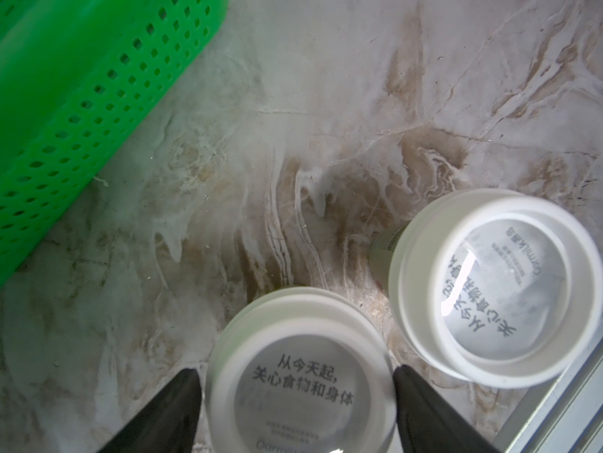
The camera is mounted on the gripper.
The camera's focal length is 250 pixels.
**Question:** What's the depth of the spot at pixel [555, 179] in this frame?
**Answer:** 17.3 cm

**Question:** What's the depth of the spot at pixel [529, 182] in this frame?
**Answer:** 17.1 cm

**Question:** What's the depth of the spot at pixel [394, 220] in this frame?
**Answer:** 16.3 cm

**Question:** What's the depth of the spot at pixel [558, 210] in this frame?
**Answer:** 8.8 cm

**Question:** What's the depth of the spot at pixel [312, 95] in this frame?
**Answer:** 15.7 cm

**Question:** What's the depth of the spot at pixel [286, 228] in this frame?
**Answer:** 15.7 cm

